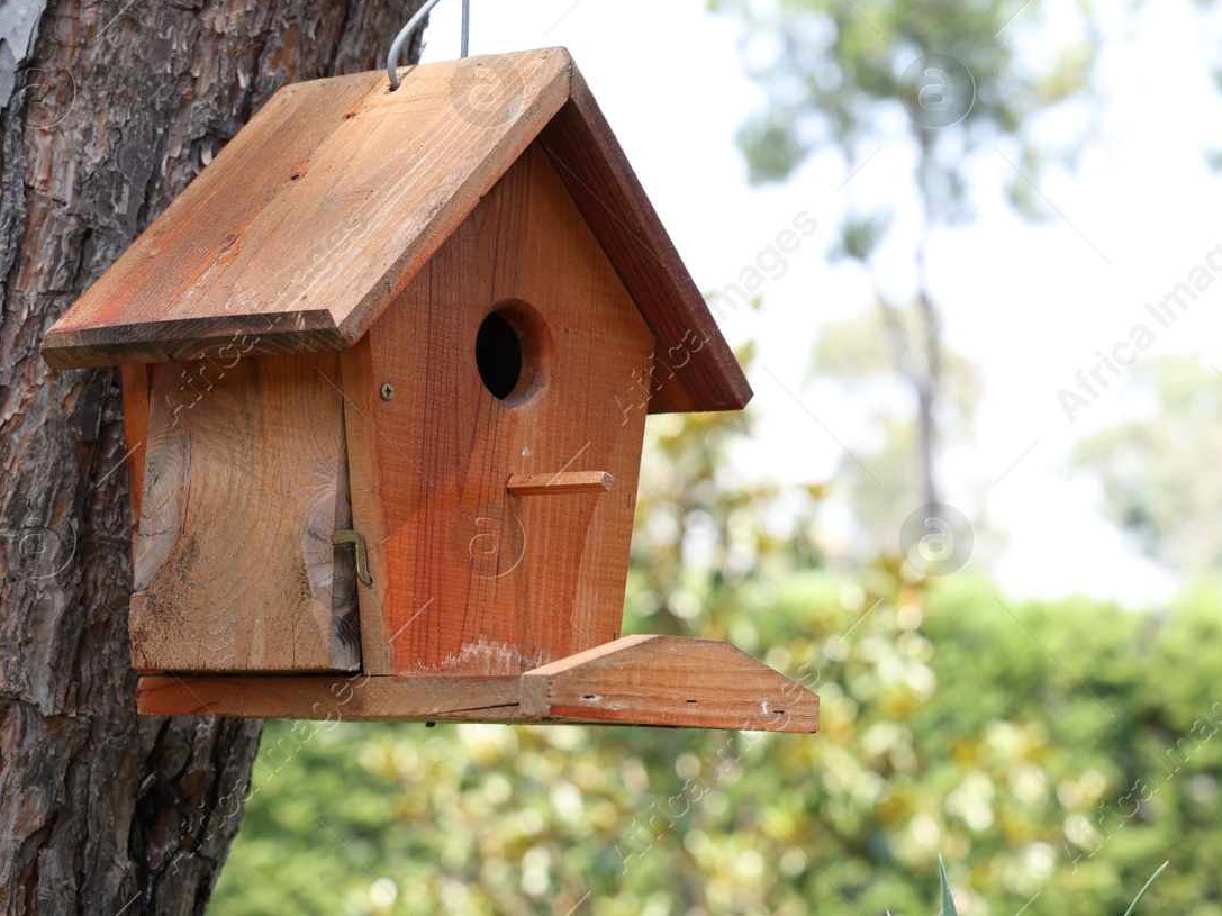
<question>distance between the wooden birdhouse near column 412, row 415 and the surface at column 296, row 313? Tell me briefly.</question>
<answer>Approximately 2.6 in.</answer>
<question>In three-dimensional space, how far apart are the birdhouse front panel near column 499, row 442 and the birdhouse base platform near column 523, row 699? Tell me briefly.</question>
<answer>Somewhere around 4.4 in.</answer>
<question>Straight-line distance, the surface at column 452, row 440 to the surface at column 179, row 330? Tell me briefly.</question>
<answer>Straight line: 4.0 in.</answer>
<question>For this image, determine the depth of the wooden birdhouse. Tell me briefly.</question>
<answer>Around 30.2 in.</answer>
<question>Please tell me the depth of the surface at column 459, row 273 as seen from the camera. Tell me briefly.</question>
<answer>Looks like 31.2 in.</answer>
